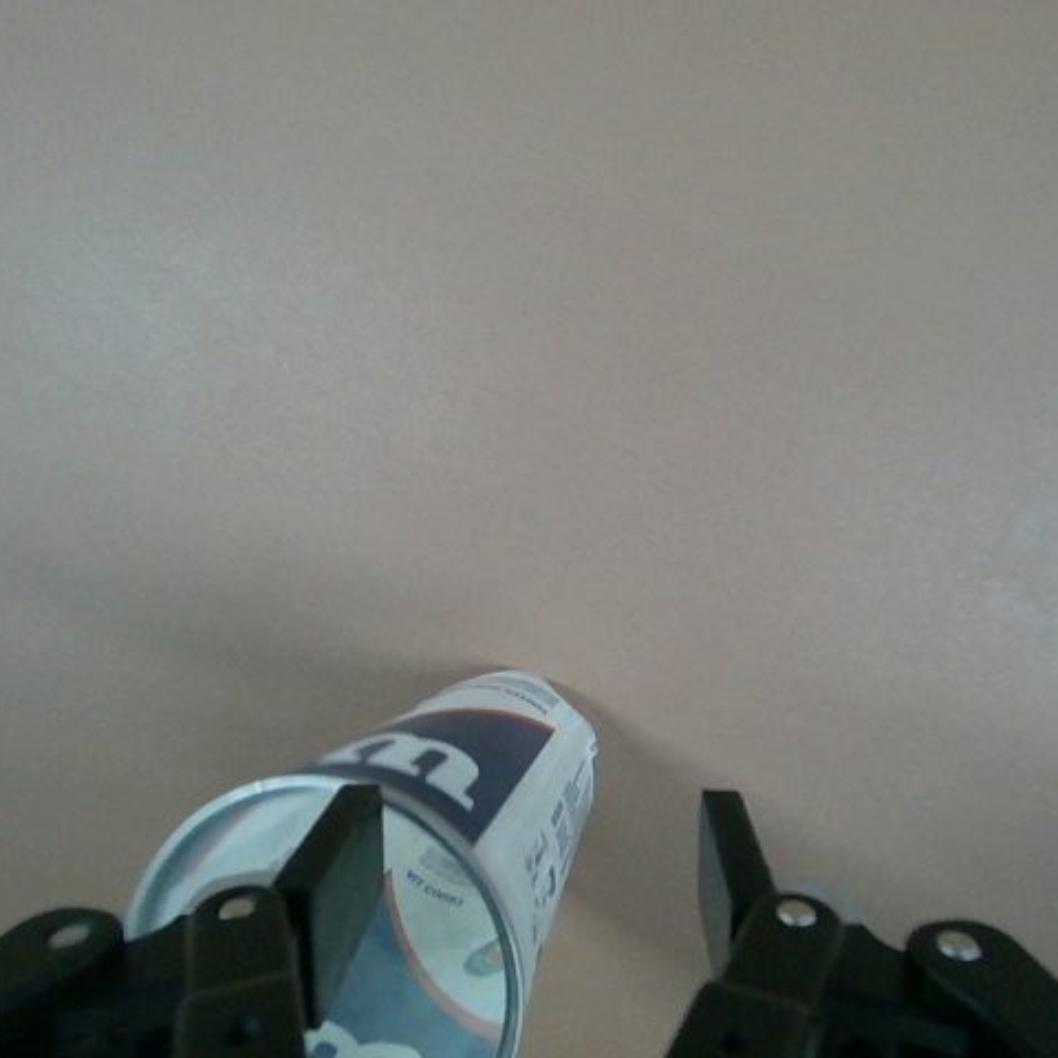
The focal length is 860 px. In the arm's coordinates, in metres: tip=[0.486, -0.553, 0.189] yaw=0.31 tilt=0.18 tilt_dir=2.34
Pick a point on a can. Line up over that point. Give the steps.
Can: pixel (486, 772)
Where the gripper would land: (606, 720)
Error right in the image ≈ -0.018 m
Error up in the image ≈ 0.010 m (measured in the arm's xy plane; from this camera angle, the point appears below the landing spot)
Image right, in the arm's axes = (cos(yaw), sin(yaw)) = (cos(0.31), sin(0.31)) = (0.952, 0.305)
Image up, in the arm's axes = (-sin(yaw), cos(yaw)) = (-0.305, 0.952)
Move = error right × image right + error up × image up = -0.018 × (0.952, 0.305) + 0.010 × (-0.305, 0.952) = (-0.020, 0.004) m
Goal = tip + move = (0.486, -0.553) + (-0.020, 0.004) = (0.466, -0.549) m
Distance to move = √((-0.020)² + 0.004²) = 0.02040 m
Lined up before moving (within 0.02 m)? 0.02040 ≥ 0.02, so no
